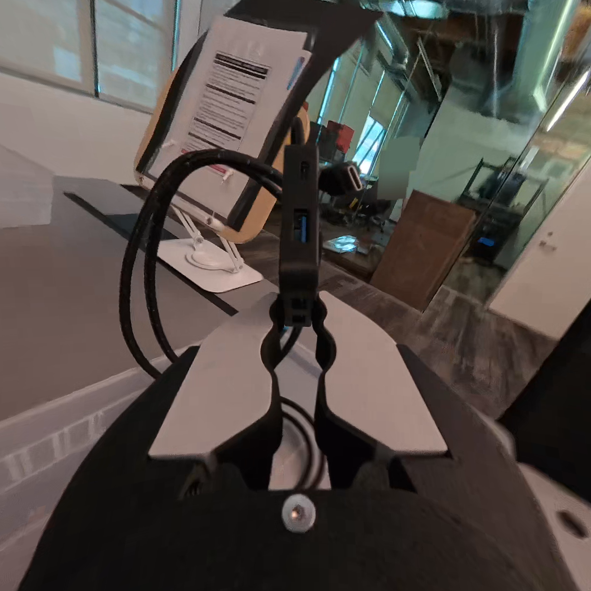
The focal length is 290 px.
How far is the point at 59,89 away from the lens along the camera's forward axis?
8.147 feet

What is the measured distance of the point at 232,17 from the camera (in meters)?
0.51

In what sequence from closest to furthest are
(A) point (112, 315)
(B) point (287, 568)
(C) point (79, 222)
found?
(B) point (287, 568) → (A) point (112, 315) → (C) point (79, 222)

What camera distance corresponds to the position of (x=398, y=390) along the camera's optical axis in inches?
2.99

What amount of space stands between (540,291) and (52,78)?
16.447 ft

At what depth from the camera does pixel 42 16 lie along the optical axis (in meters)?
2.29

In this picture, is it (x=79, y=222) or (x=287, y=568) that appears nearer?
(x=287, y=568)

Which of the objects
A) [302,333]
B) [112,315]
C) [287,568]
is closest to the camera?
[287,568]

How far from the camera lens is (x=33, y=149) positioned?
2.51 metres

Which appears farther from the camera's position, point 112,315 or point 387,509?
point 112,315

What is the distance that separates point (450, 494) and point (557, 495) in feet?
1.92

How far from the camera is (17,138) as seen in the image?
2.41 meters

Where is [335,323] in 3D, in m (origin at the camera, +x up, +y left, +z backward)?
(-0.011, -0.015, -0.104)

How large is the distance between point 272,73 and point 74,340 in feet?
1.57

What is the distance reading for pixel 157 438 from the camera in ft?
0.21

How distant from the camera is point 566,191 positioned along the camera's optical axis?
2851mm

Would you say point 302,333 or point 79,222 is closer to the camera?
point 302,333

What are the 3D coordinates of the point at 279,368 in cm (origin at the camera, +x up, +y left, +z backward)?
(-11.6, 2.3, -43.8)

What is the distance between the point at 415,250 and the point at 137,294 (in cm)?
252.6

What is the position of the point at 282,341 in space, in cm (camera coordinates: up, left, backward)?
(-6.7, 1.7, -39.2)

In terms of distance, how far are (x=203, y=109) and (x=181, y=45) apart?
3402 millimetres

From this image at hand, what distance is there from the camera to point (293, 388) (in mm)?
409

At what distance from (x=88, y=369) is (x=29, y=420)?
17.3 centimetres
